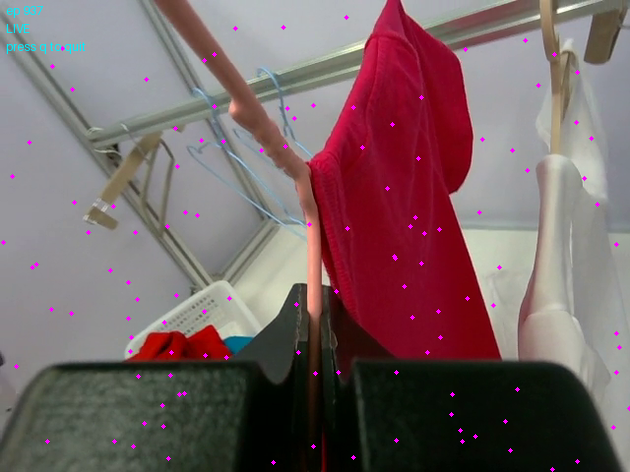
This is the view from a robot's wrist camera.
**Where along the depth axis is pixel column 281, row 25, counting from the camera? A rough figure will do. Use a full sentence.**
In camera coordinates, pixel column 281, row 25 has a depth of 792 millimeters.

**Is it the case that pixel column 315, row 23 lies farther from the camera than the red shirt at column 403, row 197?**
yes

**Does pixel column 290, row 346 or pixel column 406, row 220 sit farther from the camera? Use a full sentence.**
Seen from the camera, of pixel column 290, row 346 and pixel column 406, row 220 the further one is pixel column 406, row 220.

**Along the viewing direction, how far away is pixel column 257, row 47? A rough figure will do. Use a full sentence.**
The camera sees pixel column 257, row 47 at a depth of 857 millimeters.

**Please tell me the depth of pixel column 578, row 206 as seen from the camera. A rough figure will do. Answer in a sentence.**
The camera's distance to pixel column 578, row 206 comes out to 328 millimeters.

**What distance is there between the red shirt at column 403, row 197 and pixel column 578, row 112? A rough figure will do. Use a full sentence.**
The vector from the red shirt at column 403, row 197 to pixel column 578, row 112 has a length of 325 millimeters.

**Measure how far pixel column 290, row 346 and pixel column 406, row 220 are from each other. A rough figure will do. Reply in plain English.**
Straight-line distance, pixel column 290, row 346 to pixel column 406, row 220: 112 millimeters.

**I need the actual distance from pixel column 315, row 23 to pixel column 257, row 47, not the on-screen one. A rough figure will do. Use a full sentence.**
A straight line from pixel column 315, row 23 to pixel column 257, row 47 would be 167 millimeters long.

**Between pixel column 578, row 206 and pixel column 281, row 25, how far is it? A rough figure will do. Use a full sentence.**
In the real scene, pixel column 281, row 25 and pixel column 578, row 206 are separated by 693 millimeters, point to point.

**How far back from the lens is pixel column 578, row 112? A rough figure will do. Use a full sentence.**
The camera is separated from pixel column 578, row 112 by 387 millimeters.

